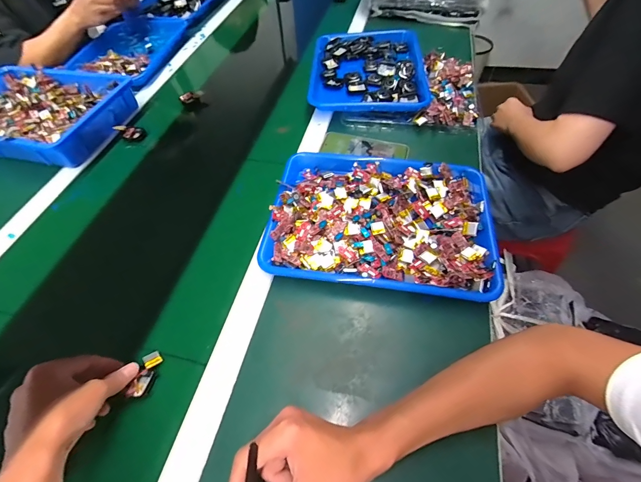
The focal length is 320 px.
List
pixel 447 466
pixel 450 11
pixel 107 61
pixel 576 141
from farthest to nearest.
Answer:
pixel 450 11, pixel 107 61, pixel 576 141, pixel 447 466

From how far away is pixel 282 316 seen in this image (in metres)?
0.418

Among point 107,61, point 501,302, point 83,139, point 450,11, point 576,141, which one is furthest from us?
point 450,11

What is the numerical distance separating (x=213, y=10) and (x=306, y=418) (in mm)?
1194

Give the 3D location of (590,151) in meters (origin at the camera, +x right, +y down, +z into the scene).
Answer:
(0.436, -0.143, 0.508)

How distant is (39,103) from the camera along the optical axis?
0.678m

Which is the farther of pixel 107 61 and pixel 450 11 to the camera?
pixel 450 11

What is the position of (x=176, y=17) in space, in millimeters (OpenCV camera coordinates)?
(-427, -664, 935)

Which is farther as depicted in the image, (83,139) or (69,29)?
(69,29)

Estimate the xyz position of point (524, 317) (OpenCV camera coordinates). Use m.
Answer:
(0.436, 0.164, 0.673)

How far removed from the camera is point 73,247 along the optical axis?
0.544 meters

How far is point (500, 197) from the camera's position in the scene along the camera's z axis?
71.9 cm

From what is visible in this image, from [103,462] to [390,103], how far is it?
69.8 cm

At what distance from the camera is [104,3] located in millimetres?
793

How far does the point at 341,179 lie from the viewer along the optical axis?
1.763 feet

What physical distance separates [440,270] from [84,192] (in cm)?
63.9

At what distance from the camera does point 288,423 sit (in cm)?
28.0

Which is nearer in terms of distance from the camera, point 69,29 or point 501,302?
point 501,302

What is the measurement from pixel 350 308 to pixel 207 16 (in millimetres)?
1036

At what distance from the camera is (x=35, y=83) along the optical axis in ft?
2.311

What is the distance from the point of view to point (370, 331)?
41.1cm

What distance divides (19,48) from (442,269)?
1.126m

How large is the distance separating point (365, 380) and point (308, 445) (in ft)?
0.387
